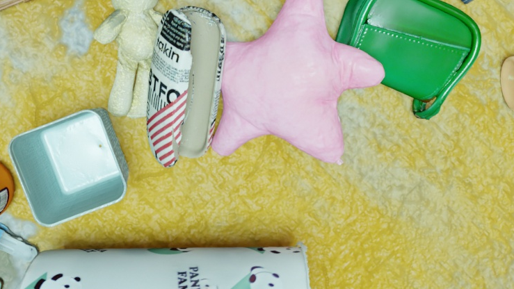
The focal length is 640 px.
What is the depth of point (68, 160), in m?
0.586
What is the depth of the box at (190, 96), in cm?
64.1
